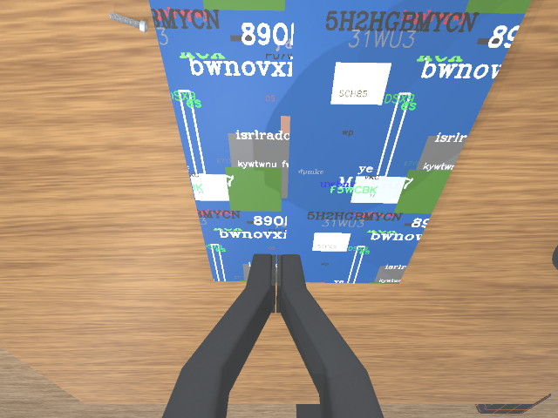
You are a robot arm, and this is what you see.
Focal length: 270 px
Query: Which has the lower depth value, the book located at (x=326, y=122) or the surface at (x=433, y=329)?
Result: book located at (x=326, y=122)
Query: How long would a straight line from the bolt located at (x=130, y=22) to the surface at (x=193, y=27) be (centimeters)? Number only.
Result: 3.2
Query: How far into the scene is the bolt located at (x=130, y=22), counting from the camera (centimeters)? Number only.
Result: 13.2
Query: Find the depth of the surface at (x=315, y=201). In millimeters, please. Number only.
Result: 192
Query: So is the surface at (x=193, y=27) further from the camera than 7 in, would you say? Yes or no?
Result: No
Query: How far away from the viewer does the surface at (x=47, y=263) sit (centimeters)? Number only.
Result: 25.2
